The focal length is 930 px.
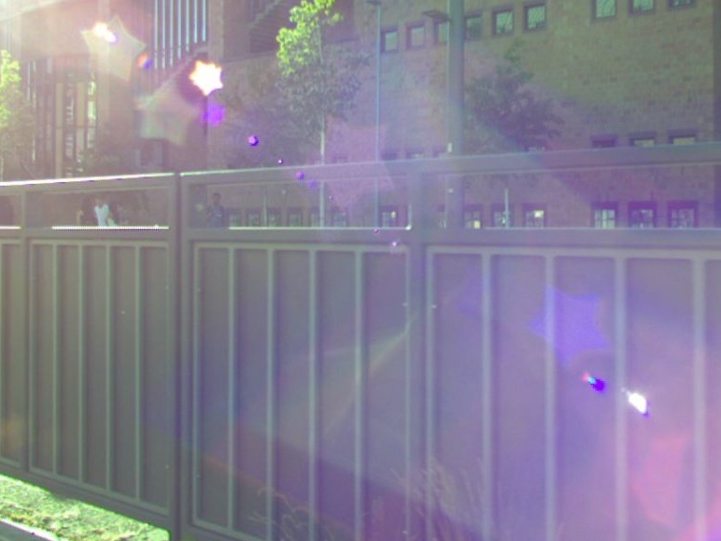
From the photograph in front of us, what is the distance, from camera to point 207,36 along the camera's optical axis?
39840 millimetres

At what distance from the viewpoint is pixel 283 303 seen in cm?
1585

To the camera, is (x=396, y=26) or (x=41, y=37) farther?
(x=41, y=37)

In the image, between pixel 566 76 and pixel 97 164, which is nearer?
pixel 97 164

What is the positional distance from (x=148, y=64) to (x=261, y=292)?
3568cm

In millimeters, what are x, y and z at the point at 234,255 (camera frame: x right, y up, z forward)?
(-2791, 340, 20563)

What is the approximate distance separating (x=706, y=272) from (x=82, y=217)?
1302 centimetres

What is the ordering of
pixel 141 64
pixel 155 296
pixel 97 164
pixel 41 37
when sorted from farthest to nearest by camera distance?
pixel 41 37 > pixel 141 64 > pixel 155 296 > pixel 97 164

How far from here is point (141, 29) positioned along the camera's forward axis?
147 feet

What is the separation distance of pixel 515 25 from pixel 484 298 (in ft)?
61.8

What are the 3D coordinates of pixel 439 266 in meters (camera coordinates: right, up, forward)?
(1.44, 0.08, 17.21)

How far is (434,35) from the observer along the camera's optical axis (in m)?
32.2

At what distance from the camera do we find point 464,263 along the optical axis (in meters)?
16.4

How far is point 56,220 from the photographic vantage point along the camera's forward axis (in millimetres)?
2497

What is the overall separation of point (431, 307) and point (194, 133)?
3443 centimetres

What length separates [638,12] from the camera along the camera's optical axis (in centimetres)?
2734

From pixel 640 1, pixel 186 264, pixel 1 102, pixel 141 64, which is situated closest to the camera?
pixel 186 264

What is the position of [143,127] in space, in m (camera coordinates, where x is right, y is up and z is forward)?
(-11.33, 7.25, 47.87)

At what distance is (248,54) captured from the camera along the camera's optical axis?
4041 centimetres

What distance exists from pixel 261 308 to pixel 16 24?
41.1 metres

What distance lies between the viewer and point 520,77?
26241mm

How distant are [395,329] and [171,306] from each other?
15.2 feet

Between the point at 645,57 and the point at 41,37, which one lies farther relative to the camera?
the point at 41,37
